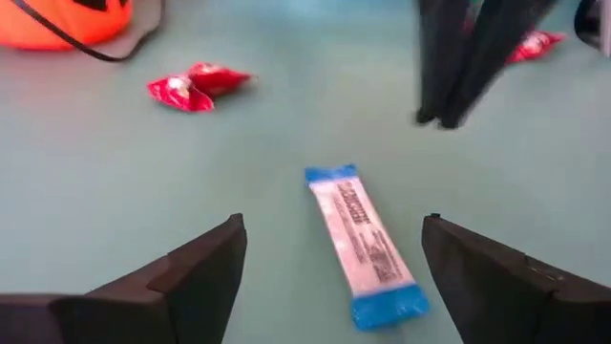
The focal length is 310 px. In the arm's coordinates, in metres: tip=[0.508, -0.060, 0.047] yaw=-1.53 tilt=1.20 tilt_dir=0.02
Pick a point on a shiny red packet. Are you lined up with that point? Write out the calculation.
Shiny red packet: pixel (173, 91)
Spot straight below the gripper: (326, 288)
Gap right in the picture ≈ -0.108 m
Gap up in the picture ≈ 0.139 m
Picture right, in the arm's axes = (cos(yaw), sin(yaw)) = (cos(-1.53), sin(-1.53)) = (0.041, -0.999)
Picture up, in the arm's axes = (-sin(yaw), cos(yaw)) = (0.999, 0.041)
Move = gap right × picture right + gap up × picture up = -0.108 × (0.041, -0.999) + 0.139 × (0.999, 0.041) = (0.134, 0.114) m
Target = tip + move = (0.508, -0.060) + (0.134, 0.114) = (0.642, 0.054) m
Length of the move = √(0.134² + 0.114²) = 0.176 m
Lined up (within 0.02 m)? 0.176 ≥ 0.02, so no
